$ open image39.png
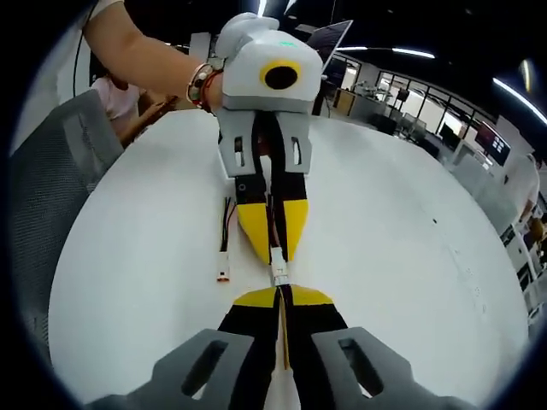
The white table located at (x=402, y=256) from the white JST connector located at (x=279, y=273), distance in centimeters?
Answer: Around 15.8 cm
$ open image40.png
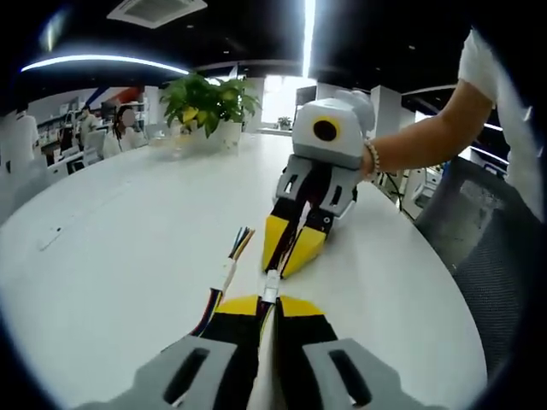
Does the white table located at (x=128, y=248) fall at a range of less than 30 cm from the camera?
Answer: Yes
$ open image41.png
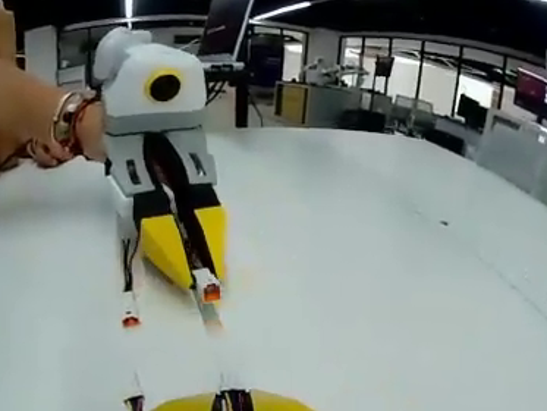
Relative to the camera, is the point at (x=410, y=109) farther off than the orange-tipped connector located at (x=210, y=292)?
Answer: Yes
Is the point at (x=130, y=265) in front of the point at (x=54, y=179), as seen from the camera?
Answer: Yes
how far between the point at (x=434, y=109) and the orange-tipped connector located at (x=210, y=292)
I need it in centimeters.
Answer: Around 603.9 cm
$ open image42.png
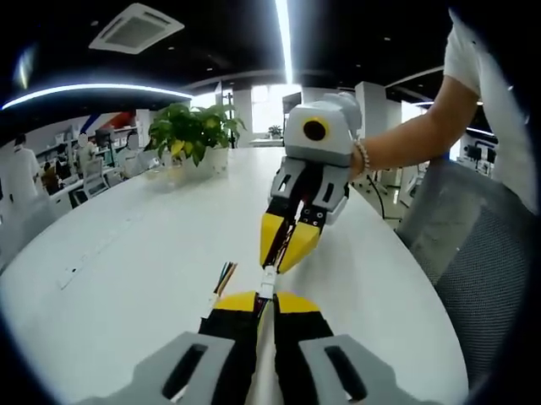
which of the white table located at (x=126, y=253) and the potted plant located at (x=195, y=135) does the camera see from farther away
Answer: The potted plant
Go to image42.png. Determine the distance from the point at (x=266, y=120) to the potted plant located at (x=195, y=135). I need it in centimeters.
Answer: Around 498.0 cm
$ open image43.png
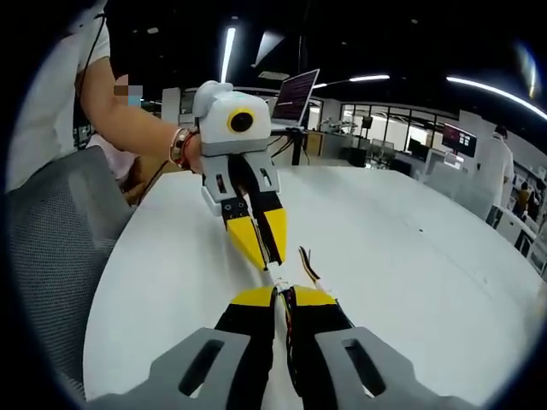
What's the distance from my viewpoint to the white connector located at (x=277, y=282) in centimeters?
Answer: Around 13.2 cm
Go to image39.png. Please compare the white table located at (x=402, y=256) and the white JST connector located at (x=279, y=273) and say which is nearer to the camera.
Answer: The white JST connector
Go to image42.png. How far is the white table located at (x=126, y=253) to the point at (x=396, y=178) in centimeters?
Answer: Around 397.0 cm
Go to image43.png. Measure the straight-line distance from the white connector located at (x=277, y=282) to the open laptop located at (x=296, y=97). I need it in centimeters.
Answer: Around 71.3 cm
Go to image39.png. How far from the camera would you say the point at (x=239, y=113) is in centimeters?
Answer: Around 13.4 cm
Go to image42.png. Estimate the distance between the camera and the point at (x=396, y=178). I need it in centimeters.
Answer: Around 288.3 cm
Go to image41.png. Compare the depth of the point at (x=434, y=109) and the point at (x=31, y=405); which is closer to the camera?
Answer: The point at (x=31, y=405)
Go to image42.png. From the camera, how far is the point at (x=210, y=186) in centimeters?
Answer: Around 57.6 cm
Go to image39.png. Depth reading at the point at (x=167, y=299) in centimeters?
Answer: Around 11.0 cm
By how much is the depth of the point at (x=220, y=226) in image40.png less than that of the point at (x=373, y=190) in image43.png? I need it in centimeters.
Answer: 31.8 cm
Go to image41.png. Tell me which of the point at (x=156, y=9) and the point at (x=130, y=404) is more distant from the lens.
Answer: The point at (x=156, y=9)
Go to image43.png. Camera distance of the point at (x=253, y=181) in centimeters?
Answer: Around 18.6 cm
